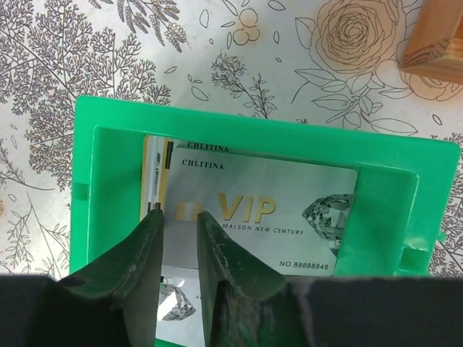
### you're the gripper. is the green tray seen at (405, 166) less than 0.06 m from your fingertips? (yes/no)
no

